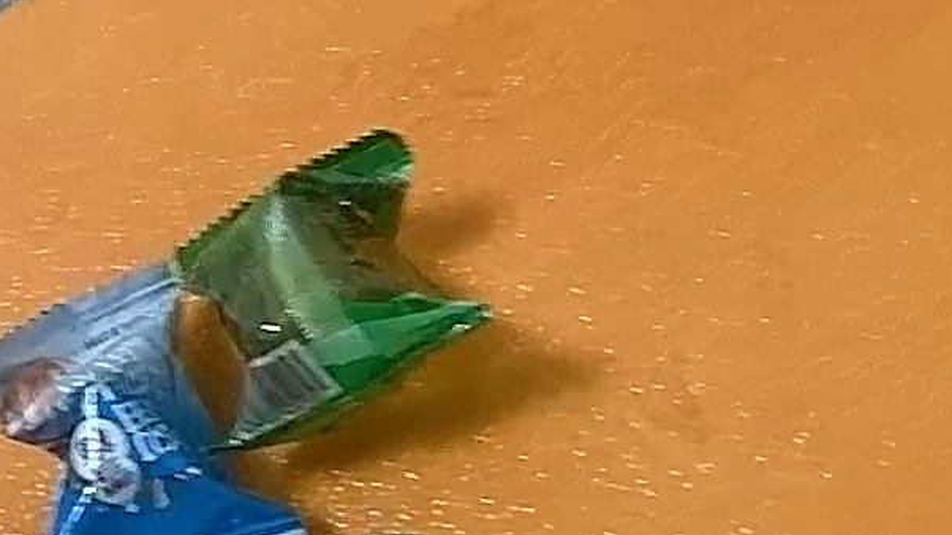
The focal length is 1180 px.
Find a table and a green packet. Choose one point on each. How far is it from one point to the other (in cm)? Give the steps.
Table: pixel (829, 254), depth ~ 20.7 cm
Green packet: pixel (323, 301), depth ~ 19.2 cm
Gap in the image plane ~ 9.7 cm
Depth gap = 20.7 - 19.2 = 1.5 cm
Distance = sqrt(gap in the image plane**2 + depth gap**2) = sqrt(9.7**2 + 1.5**2) = 9.8 cm
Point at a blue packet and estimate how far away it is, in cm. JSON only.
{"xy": [125, 459], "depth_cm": 19.4}
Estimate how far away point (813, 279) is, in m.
0.206
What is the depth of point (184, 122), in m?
0.262
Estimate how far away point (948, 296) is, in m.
0.196
